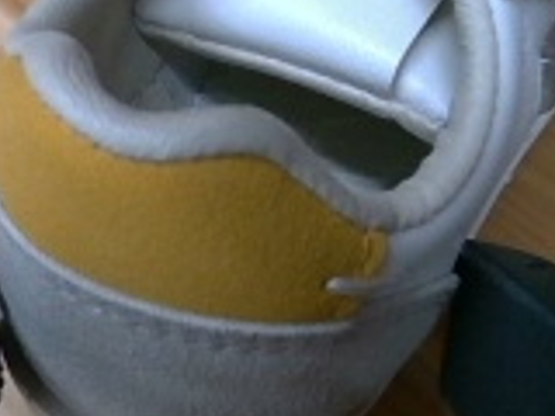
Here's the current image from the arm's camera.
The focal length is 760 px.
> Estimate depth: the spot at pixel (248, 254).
about 6.9 centimeters
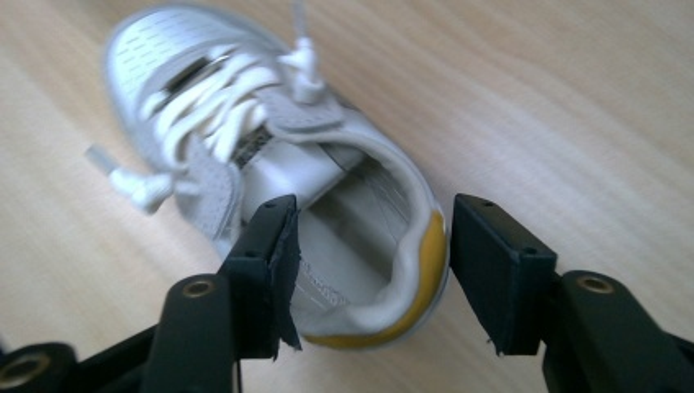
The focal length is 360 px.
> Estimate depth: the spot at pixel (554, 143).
about 15.4 centimeters
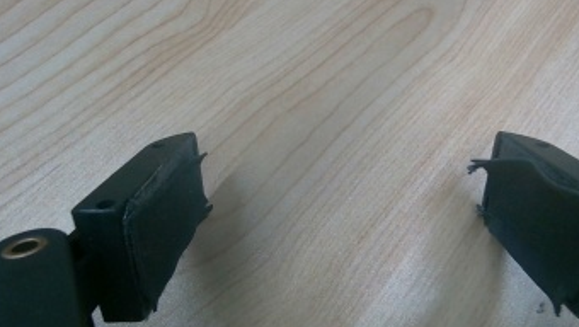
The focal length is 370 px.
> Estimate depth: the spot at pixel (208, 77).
about 12.7 centimeters
